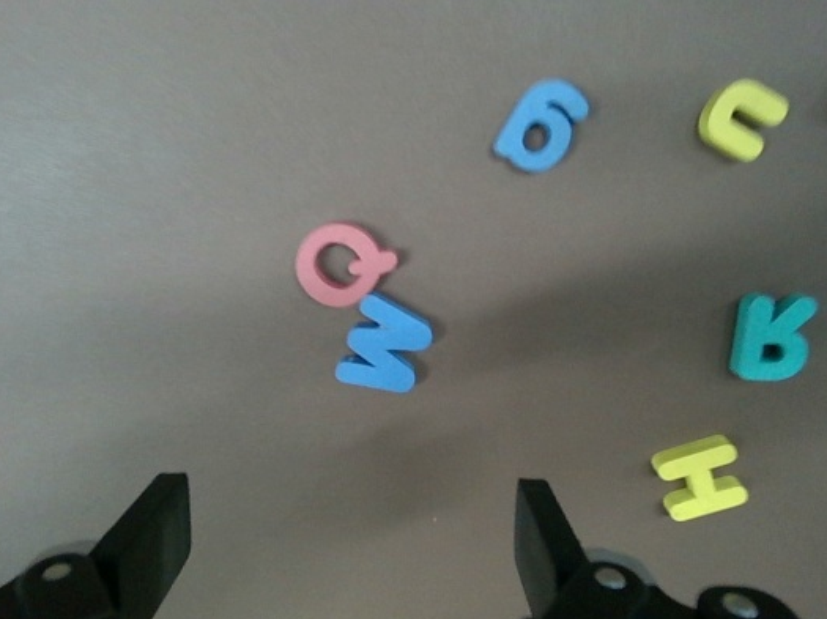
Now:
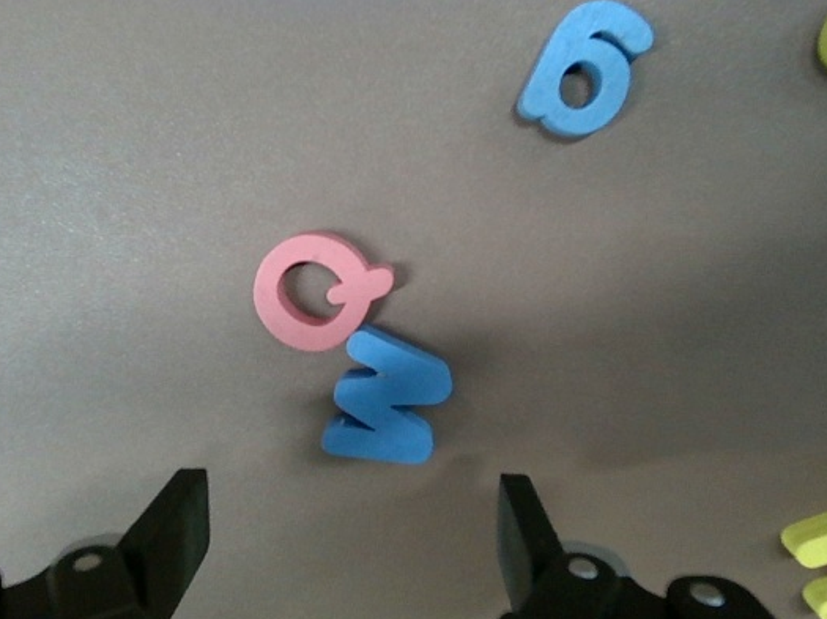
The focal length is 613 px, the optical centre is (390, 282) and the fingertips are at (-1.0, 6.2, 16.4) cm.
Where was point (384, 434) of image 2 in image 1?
[381, 370]
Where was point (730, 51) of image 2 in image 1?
[639, 123]
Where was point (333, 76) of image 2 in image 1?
[363, 112]
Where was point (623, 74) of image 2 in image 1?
[566, 132]
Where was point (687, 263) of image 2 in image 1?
[601, 266]
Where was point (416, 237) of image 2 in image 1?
[415, 231]
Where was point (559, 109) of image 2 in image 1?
[522, 151]
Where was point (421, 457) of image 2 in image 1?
[406, 388]
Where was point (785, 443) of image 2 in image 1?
[657, 395]
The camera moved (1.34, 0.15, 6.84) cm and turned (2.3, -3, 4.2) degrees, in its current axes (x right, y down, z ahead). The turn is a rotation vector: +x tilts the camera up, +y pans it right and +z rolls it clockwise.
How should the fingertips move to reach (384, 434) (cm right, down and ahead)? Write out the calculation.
In image 1: (381, 370)
Lens distortion: small
Corrected for the turn = (381, 370) rotated by (-2.3, 3, -4.2) degrees = (421, 395)
Shift in y = 395 − 434 = -39 px
Pixels from centre = 395 − 282 = 113 px
Depth = (focal length × move down − pixels from centre × move ahead) / shift = (613 × 0.15 − 113 × 6.84) / (-39) = (91.95 − 772.92) / (-39) = -680.97 / (-39) = 17.5 cm
Right of the camera = (x − centre x) × depth / focal length = (384 − 390) × 17.5 / 613 = -0.2 cm
Down from the camera = (y − centre y) × depth / focal length = (434 − 282) × 17.5 / 613 = 4.3 cm
Offset = (right, down, depth) − fingertips = (-0.2, 4.3, 17.5) − (-1.0, 6.2, 16.4) = (0.8, -1.9, 1.1) cm
Between the fingers? maybe
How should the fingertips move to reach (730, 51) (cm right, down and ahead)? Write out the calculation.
In image 1: (639, 123)
Lens distortion: small
Corrected for the turn = (639, 123) rotated by (-2.3, 3, -4.2) degrees = (663, 127)
Shift in y = 127 − 51 = 76 px
Pixels from centre = 127 − 282 = -155 px
Depth = (focal length × move down − pixels from centre × move ahead) / shift = (613 × 0.15 − (-155) × 6.84) / 76 = (91.95 − (-1060.2)) / 76 = 1152.15 / 76 = 15.2 cm
Right of the camera ≈ 8.6 cm
Down from the camera ≈ -5.8 cm
Offset = (right, down, depth) − fingertips = (8.6, -5.8, 15.2) − (-1.0, 6.2, 16.4) = (9.6, -12.0, -1.2) cm
Between the fingers? no
